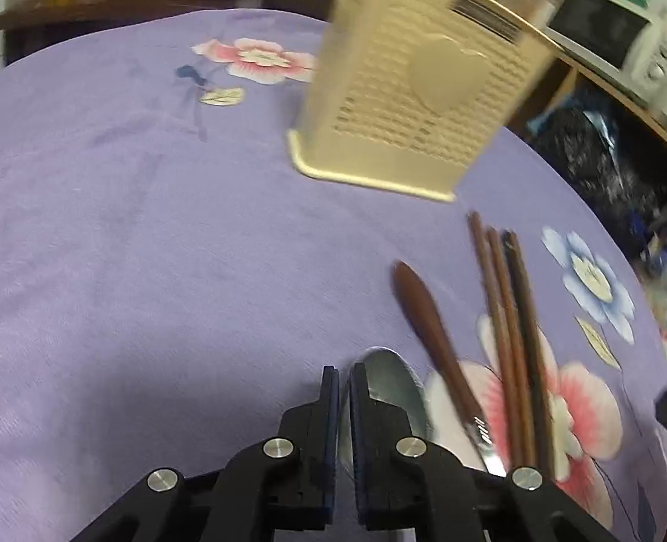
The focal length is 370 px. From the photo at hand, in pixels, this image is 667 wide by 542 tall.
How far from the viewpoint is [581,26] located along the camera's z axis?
2.258 feet

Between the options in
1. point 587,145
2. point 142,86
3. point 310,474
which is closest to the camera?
point 310,474

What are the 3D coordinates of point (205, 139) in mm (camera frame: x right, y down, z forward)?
(-87, -89, 230)

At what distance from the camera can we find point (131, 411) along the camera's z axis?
111 millimetres

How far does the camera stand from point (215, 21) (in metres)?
0.412

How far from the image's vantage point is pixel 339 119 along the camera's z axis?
0.216 metres

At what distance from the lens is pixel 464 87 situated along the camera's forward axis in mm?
204

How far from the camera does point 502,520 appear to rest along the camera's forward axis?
0.058 meters

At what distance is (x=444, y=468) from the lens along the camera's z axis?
6.8 centimetres

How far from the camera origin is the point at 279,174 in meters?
0.230

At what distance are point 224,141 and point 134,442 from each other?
19.6 centimetres

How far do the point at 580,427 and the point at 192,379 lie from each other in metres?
0.214

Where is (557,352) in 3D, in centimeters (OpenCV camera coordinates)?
(14.9, 5.4, 21.2)

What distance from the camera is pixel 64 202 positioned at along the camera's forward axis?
15.6cm

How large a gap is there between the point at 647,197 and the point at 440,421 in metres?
0.790

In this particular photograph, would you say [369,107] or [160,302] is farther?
[369,107]

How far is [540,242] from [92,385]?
0.345m

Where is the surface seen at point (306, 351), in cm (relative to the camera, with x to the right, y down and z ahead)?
(-1.1, 3.4, 15.5)

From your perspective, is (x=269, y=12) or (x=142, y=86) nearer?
(x=142, y=86)

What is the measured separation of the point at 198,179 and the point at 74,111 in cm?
13.0

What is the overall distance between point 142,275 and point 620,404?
314 millimetres

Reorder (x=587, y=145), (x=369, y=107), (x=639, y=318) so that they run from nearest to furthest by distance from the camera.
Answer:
1. (x=369, y=107)
2. (x=639, y=318)
3. (x=587, y=145)

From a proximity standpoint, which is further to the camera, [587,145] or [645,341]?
[587,145]
